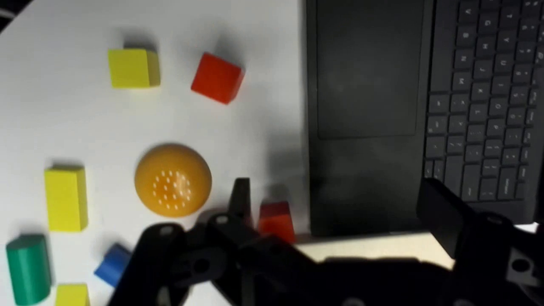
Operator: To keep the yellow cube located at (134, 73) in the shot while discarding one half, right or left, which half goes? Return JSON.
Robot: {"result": "right"}
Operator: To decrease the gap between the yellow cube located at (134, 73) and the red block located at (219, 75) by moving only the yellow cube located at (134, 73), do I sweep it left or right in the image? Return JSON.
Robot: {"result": "right"}
